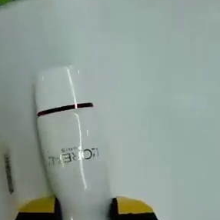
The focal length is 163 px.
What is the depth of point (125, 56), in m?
0.150
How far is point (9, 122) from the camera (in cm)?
12.9
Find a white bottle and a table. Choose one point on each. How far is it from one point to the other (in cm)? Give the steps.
White bottle: at (70, 145), depth ~ 10.5 cm
Table: at (170, 53), depth ~ 15.9 cm
Gap across the image ~ 14.7 cm
Depth gap = 15.9 - 10.5 = 5.4 cm
Total distance = sqrt(gap across the image**2 + depth gap**2) = sqrt(14.7**2 + 5.4**2) = 15.7 cm
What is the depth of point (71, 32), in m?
0.145
